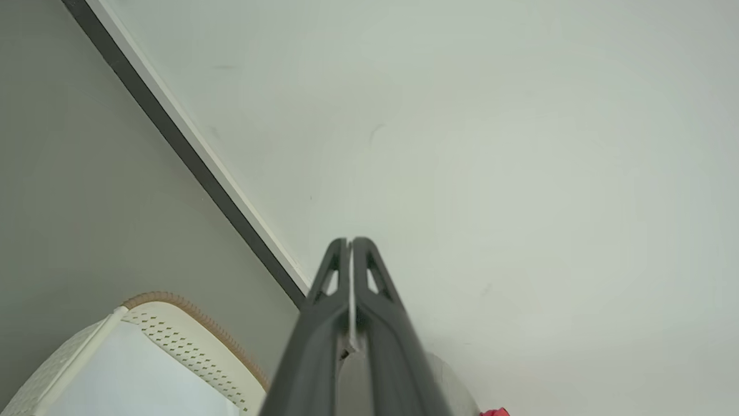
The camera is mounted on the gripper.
Query: Which of pixel column 656, row 357 or the basket @ column 171, row 327 is the shorter distance from the camera?
Result: The basket @ column 171, row 327 is the nearer one.
Query: Please tell me the depth of pixel column 462, row 215 as seen from the camera. In centimeters, please.
Result: Its depth is about 67.7 centimetres.
Query: Can you see whether pixel column 650, row 318 or pixel column 171, row 54 is farther from the camera?
Result: It would be pixel column 650, row 318.
Query: Need to know the nearer one: pixel column 593, row 32 or pixel column 272, row 315.
Result: I'd say pixel column 593, row 32.
Query: Distance of pixel column 41, row 190 from camera < 30 centimetres? Reply YES or NO.
Result: NO
